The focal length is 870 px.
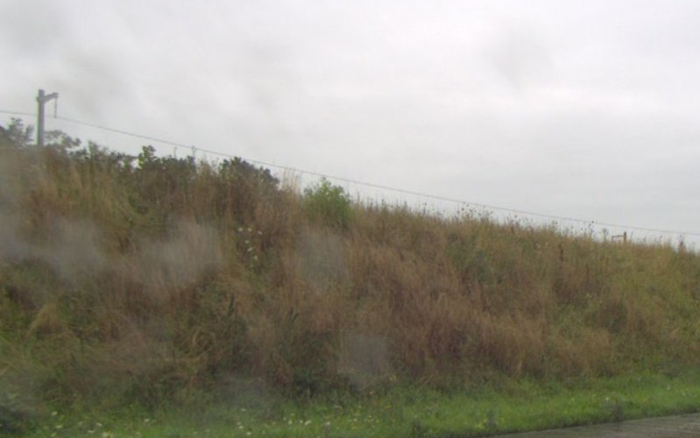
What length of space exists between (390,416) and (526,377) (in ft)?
22.7

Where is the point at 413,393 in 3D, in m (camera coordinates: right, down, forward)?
(1.11, 2.95, 15.07)

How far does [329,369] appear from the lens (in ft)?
49.9

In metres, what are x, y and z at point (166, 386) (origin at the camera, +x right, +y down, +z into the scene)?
(-2.65, 2.32, 12.34)

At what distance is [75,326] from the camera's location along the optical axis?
1328 centimetres

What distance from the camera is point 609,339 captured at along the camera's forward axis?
20.2 m

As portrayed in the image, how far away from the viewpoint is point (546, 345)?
61.5 ft

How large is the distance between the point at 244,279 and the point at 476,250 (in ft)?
21.9

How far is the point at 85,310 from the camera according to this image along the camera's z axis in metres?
13.8

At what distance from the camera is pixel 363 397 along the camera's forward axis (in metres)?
14.5

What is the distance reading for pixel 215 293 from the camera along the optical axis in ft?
49.1

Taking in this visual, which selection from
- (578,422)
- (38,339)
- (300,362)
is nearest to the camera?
(38,339)

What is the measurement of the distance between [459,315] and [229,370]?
5.38 meters

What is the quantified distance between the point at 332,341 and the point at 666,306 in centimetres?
1423

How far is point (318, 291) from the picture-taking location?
16069 millimetres

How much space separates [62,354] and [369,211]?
10883 mm

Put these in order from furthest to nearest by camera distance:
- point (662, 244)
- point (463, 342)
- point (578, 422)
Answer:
point (662, 244), point (463, 342), point (578, 422)

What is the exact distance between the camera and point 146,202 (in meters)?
18.2

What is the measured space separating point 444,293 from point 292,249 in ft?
11.1

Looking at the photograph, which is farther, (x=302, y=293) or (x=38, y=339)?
(x=302, y=293)

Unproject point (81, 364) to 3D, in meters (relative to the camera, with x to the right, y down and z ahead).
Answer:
(-3.77, 1.97, 12.11)

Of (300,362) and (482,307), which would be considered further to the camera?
(482,307)

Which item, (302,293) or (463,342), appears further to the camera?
(463,342)
